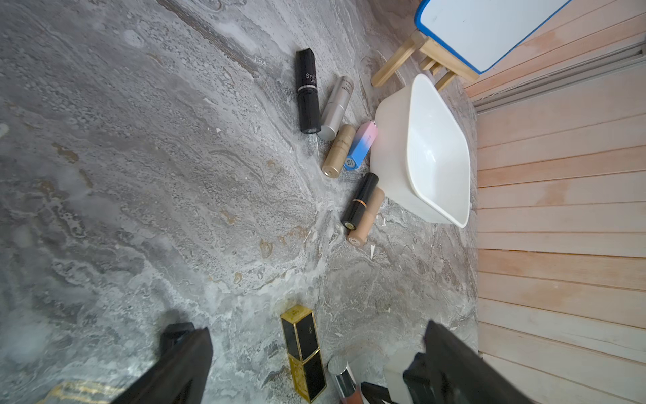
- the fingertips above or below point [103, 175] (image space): below
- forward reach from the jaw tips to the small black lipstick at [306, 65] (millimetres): 199
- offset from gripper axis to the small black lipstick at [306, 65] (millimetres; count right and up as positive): (-11, 104)
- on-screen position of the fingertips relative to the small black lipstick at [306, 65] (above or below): below
